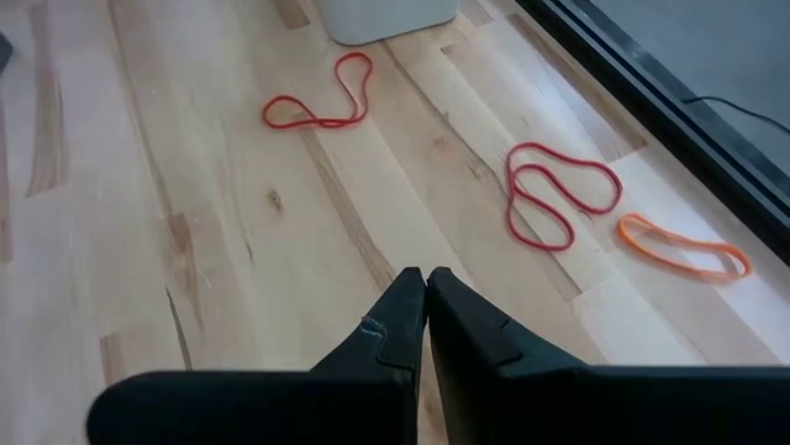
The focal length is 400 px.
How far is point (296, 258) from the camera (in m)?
0.262
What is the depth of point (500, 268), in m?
0.256
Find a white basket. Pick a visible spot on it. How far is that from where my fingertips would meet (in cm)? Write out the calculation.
Where the fingertips would meet: at (430, 288), depth ≈ 10.9 cm
White basket: at (361, 20), depth ≈ 33.1 cm
Forward = object depth − fingertip depth = 33.1 − 10.9 = 22.2 cm
Right of the fingertips ≈ -3.6 cm
Down from the fingertips ≈ -18.3 cm
Total distance = √(forward² + right² + down²) = √(22.2² + (-3.6)² + (-18.3)²) = 29.0 cm
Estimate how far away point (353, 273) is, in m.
0.257
